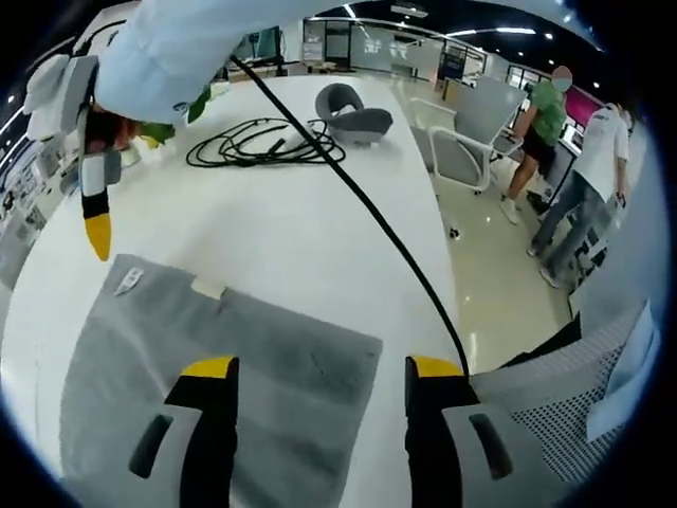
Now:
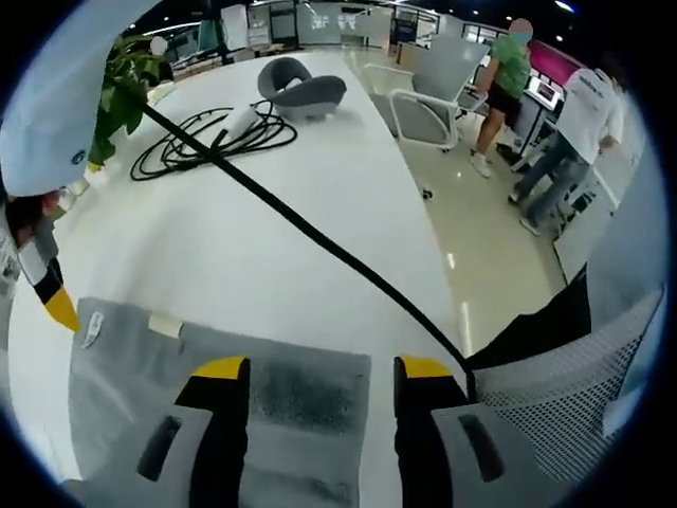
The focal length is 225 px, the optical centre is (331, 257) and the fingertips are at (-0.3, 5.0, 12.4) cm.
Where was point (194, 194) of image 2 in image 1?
[249, 189]
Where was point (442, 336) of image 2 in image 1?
[456, 336]
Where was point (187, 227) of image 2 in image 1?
[241, 214]
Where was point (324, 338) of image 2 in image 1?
[347, 320]
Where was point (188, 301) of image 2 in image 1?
[234, 272]
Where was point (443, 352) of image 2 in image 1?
[455, 354]
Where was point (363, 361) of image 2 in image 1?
[376, 343]
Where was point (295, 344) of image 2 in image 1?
[321, 320]
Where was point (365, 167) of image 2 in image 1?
[400, 193]
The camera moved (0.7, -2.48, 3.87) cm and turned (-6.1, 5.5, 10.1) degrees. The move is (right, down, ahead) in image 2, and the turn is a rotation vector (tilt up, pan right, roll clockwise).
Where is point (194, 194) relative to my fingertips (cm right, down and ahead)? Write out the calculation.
In image 1: (249, 189)
Lens distortion: too large to triangulate
Depth ≈ 22.7 cm
Right of the camera ≈ -16.6 cm
Down from the camera ≈ -7.6 cm
From the fingertips = (right, down, depth) - fingertips = (-16.6, -7.6, 22.7) - (-0.3, 5.0, 12.4) = (-16.3, -12.6, 10.3) cm
Between the fingers? no
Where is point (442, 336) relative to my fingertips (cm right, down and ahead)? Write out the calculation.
In image 1: (456, 336)
Lens distortion: significant, but it mostly cancels in the depth
Corrected for the turn = (456, 336) rotated by (6.1, -5.5, -10.1) degrees = (435, 288)
Shift in y = 288 - 336 = -48 px
Pixels from centre = 288 - 257 = 31 px
Depth = (focal length * move down - pixels from centre * move ahead) / shift = (225 * (-2.48) - 31 * 3.87) / (-48) = (-558 - 119.97) / (-48) = -677.97 / (-48) = 14.1 cm
Right of the camera ≈ 8.0 cm
Down from the camera ≈ 5.6 cm
From the fingertips = (right, down, depth) - fingertips = (8.0, 5.6, 14.1) - (-0.3, 5.0, 12.4) = (8.3, 0.6, 1.7) cm
Between the fingers? no
